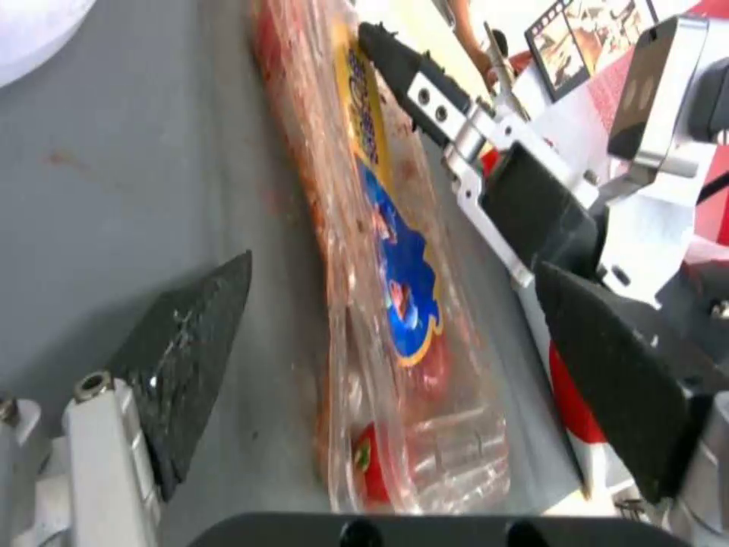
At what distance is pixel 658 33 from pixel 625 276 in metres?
0.07

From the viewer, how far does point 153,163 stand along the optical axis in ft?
0.39

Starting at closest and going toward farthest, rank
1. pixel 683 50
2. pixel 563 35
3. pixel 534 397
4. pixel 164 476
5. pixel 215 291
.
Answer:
pixel 164 476
pixel 215 291
pixel 683 50
pixel 534 397
pixel 563 35

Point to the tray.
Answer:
(387, 251)

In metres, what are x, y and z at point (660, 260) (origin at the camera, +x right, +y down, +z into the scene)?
(0.118, -0.004, 0.145)

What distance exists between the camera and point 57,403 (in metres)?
0.08

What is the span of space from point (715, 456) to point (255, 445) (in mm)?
108

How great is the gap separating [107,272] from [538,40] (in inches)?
61.19

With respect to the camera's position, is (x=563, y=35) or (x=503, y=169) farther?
(x=563, y=35)

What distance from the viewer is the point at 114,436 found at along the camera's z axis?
6.4cm

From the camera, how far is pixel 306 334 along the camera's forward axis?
144mm

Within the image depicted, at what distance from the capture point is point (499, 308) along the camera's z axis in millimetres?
329

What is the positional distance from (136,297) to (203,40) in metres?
0.10

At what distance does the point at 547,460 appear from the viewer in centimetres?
29.7

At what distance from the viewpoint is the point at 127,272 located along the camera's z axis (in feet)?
0.33

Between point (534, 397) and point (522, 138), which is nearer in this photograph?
point (522, 138)

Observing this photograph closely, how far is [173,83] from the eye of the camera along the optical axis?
136 millimetres

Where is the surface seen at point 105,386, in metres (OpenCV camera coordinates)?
(-0.050, 0.016, 0.071)
